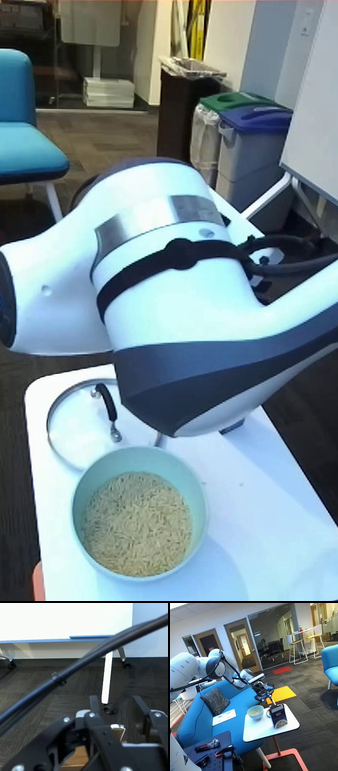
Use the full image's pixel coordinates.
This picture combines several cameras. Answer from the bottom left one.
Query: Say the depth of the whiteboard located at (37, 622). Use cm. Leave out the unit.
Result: 125.6
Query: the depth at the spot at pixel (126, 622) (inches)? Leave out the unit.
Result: 44.8
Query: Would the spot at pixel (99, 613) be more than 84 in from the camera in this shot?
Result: no
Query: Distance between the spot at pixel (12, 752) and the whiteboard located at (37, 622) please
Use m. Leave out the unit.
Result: 0.916
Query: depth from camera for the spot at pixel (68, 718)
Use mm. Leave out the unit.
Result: 120
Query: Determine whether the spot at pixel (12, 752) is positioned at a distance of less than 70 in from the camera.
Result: yes
